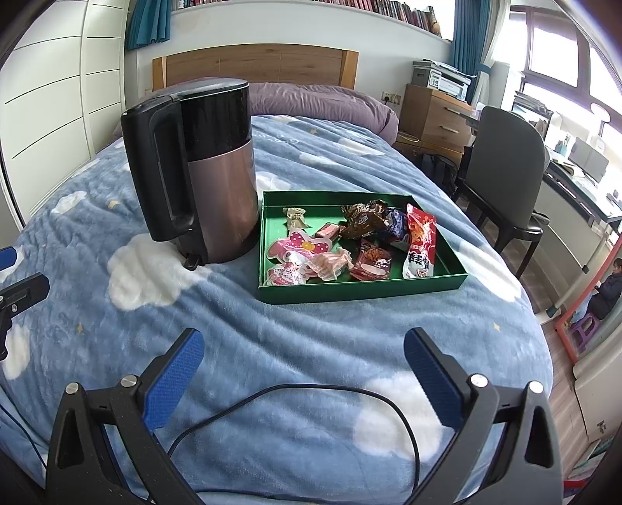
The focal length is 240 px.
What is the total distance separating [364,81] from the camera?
144.4 centimetres

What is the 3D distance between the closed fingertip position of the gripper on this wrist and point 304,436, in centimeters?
12.9

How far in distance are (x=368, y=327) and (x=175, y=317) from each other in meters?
0.224

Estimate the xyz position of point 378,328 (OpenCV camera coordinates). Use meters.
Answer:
(0.085, 0.079, 0.258)

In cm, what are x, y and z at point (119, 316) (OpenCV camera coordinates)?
(-23.8, 7.3, 23.6)

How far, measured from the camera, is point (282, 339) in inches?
9.52

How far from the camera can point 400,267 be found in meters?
0.341

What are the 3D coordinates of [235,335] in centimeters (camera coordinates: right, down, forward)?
(-7.3, 8.1, 24.0)

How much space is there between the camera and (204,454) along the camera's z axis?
0.489 feet

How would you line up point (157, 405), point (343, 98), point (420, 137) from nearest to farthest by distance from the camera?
point (157, 405)
point (343, 98)
point (420, 137)

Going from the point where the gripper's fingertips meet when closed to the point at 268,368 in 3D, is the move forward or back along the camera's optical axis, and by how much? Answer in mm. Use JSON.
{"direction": "forward", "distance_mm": 89}

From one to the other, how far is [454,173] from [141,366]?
1.832 metres

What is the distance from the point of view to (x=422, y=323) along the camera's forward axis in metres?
0.262

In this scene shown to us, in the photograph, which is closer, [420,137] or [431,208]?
[431,208]

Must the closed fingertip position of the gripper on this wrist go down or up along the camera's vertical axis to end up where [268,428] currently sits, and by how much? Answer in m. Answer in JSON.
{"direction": "down", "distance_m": 0.114}

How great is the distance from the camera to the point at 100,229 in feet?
1.121

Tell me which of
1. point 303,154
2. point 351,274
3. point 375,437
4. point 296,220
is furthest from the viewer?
point 303,154

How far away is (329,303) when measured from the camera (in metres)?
0.287

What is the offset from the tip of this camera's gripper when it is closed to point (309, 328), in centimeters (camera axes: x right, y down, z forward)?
(0.5, 3.8, 12.5)

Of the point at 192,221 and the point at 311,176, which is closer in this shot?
the point at 192,221

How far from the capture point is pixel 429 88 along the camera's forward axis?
1.228 m

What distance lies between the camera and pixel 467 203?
1.547 metres

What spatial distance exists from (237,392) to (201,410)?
0.041m

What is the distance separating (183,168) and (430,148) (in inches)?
69.84

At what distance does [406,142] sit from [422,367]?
1.740 m

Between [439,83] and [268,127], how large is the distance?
4.749 feet

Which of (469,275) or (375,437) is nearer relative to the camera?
(375,437)
